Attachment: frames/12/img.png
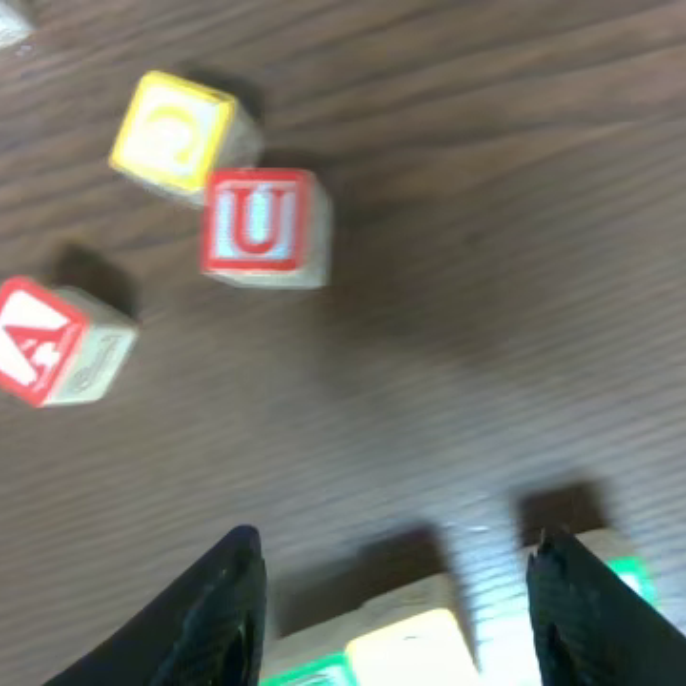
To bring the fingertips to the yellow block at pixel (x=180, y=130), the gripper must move 6.1 cm left, 4.9 cm up and 11.8 cm forward.
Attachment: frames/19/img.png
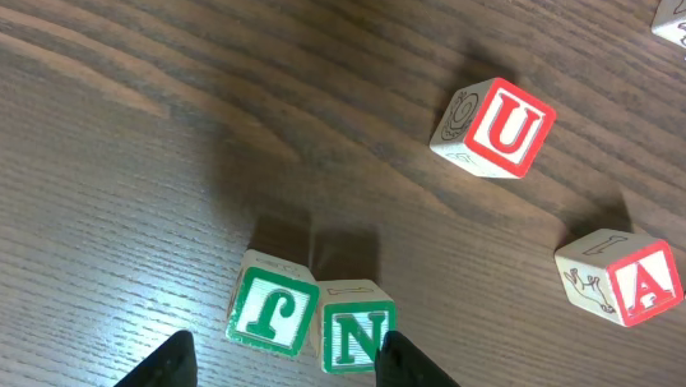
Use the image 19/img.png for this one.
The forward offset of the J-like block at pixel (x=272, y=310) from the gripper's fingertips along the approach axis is 5.4 cm.
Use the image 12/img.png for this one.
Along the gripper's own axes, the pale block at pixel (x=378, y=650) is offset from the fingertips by 0.3 cm left, 7.7 cm down and 4.3 cm forward.
